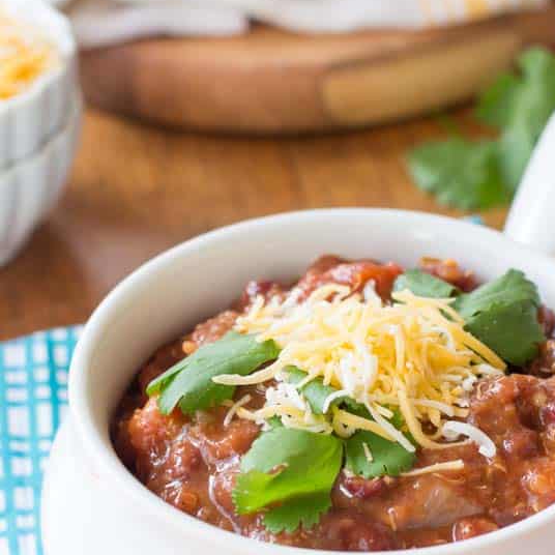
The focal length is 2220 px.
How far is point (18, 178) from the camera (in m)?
0.627
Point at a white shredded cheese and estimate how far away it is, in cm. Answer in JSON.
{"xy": [371, 363], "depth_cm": 44.6}
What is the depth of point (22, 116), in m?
0.617
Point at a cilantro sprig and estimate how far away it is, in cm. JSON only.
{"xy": [490, 310], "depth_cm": 47.6}
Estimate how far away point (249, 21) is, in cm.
70.6
